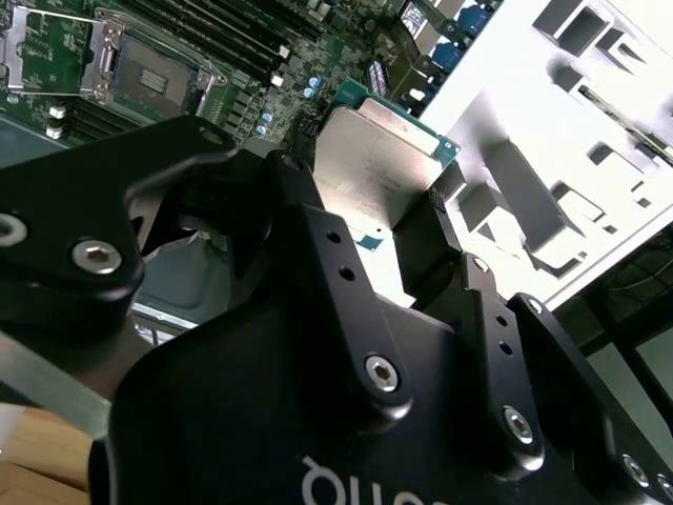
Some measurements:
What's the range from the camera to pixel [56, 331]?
The range from the camera to pixel [56, 331] is 0.063 metres.
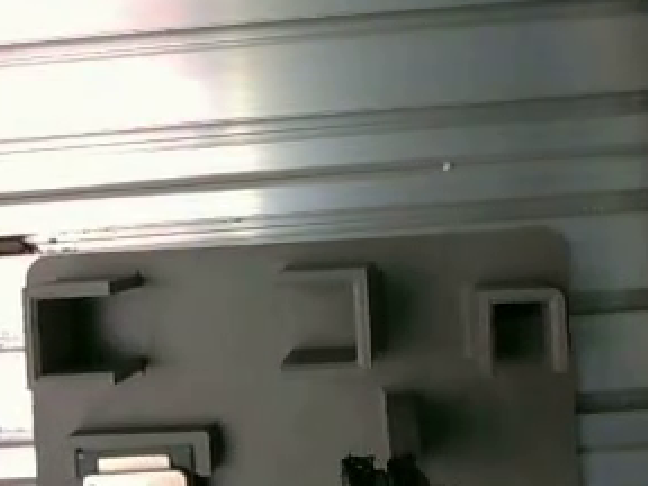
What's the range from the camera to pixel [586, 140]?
The range from the camera to pixel [586, 140] is 0.354 metres.
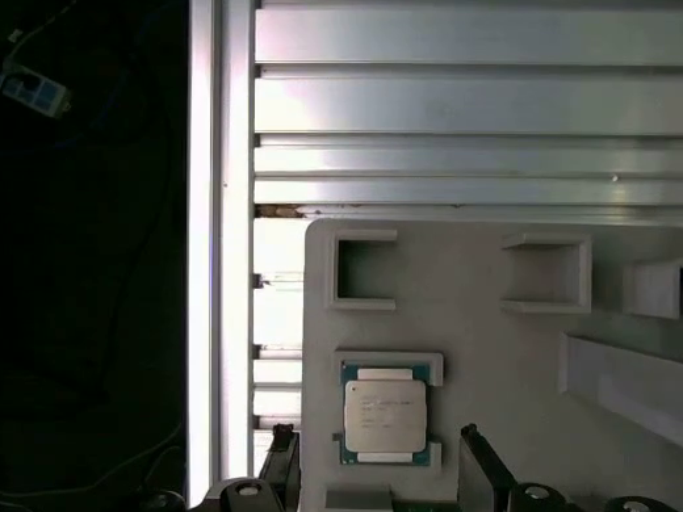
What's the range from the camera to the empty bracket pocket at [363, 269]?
The range from the camera to the empty bracket pocket at [363, 269] is 0.288 metres.
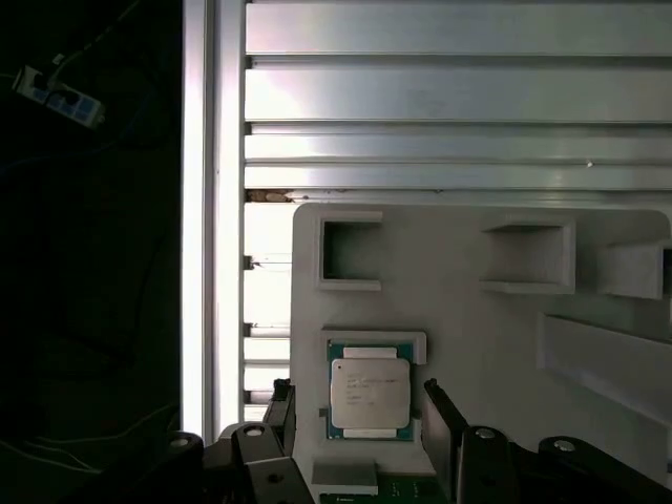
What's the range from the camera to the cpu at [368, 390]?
The range from the camera to the cpu at [368, 390] is 0.223 metres.
